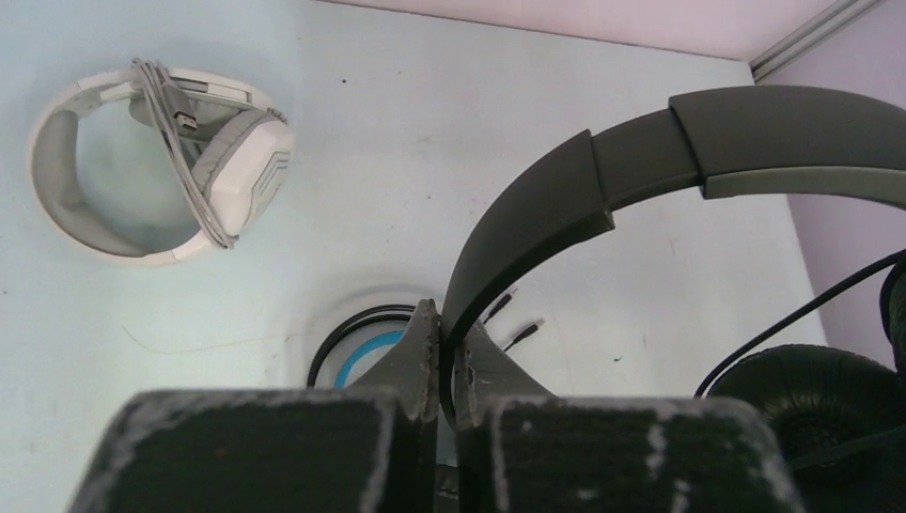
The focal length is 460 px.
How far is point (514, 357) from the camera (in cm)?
51.1
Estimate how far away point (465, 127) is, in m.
0.564
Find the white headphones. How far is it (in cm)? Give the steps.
Pixel: (228, 136)
Opposite edges: (139, 264), (176, 68)
Span in pixels = √((176 - 139)² + (264 - 68)²) = 199 px
Physical span ≈ 16.7 cm
Depth = focal length × physical span / span in pixels = 460 × 16.7 / 199 = 38.6 cm
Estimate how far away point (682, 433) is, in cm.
3.3
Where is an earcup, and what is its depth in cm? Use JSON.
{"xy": [822, 392], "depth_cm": 15.0}
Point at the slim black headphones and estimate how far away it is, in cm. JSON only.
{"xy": [763, 139], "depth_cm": 7.1}
